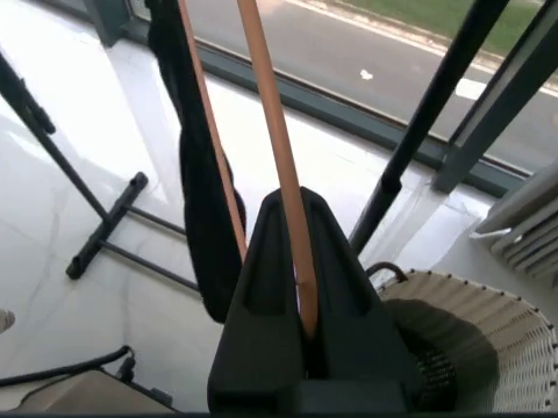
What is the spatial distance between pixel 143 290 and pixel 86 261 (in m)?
0.216

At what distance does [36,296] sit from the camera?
114.4 centimetres

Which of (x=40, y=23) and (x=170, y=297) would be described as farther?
(x=40, y=23)

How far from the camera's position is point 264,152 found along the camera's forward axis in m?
1.486

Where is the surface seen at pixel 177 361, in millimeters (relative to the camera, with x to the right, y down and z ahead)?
(-299, 450, 1089)

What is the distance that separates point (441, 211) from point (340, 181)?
379 mm

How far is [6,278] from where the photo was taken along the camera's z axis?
116.4 cm

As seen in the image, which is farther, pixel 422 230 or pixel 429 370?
pixel 422 230

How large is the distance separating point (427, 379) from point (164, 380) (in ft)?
2.350

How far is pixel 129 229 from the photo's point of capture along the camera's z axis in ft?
4.217

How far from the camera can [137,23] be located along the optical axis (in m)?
1.755

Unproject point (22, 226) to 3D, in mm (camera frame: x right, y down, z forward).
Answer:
(-894, 63, 1259)

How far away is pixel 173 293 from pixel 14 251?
0.569m

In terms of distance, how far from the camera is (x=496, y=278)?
1.281 metres

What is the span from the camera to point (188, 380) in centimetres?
107.1

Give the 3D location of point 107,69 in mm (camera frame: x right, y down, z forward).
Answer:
(-771, -630, 1648)

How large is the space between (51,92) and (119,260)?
88.4 cm

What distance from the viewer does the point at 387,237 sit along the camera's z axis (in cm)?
133.5

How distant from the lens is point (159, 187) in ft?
4.533

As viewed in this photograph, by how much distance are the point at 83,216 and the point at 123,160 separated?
10.62 inches

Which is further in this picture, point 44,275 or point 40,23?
point 40,23
